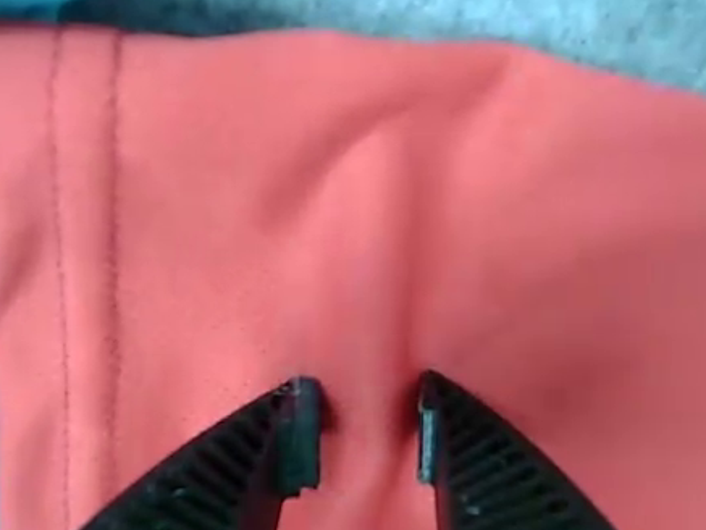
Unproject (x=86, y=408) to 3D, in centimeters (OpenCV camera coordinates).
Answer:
(-4.4, 2.3, 12.0)

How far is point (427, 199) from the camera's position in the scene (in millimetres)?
112

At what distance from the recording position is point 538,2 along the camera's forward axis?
103 mm

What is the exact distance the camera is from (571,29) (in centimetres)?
10.4

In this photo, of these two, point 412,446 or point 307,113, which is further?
point 412,446

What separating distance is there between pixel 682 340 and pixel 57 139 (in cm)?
10.2

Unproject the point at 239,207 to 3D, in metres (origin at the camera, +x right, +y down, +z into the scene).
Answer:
(-0.017, -0.009, 0.111)

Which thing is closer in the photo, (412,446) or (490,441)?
(490,441)

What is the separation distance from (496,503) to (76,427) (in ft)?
0.229

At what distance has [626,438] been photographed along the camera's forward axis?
12.5 cm

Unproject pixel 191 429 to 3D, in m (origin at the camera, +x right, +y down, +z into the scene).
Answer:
(-0.027, 0.028, 0.123)

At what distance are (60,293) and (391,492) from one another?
2.54 inches

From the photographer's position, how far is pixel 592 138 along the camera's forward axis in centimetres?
10.8

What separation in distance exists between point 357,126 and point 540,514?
58 mm

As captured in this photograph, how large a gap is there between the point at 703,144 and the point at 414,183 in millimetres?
43

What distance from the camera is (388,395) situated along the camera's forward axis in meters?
0.122

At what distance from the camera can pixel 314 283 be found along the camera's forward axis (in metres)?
0.115

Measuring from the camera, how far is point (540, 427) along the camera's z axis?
125mm

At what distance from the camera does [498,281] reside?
0.117 metres

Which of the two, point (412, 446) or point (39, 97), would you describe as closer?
point (39, 97)

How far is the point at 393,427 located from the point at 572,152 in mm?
53
